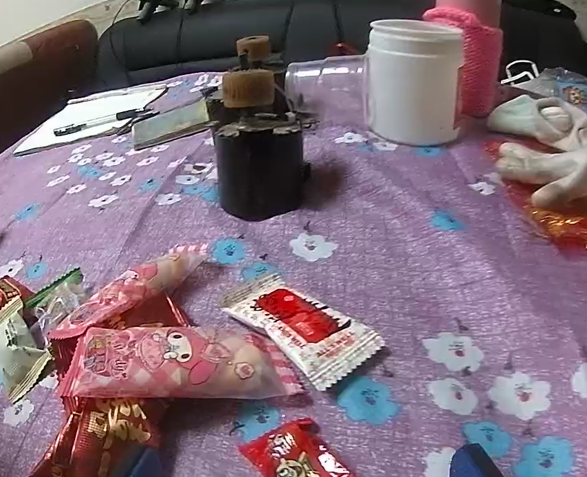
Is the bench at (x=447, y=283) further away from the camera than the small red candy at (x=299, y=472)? yep
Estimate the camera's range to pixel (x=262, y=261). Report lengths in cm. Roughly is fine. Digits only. 24
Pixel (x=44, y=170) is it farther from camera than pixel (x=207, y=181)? yep
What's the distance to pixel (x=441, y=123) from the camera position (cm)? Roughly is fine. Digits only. 35
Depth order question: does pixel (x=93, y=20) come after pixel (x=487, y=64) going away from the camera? yep
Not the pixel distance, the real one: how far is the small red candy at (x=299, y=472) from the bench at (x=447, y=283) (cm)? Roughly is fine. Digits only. 13
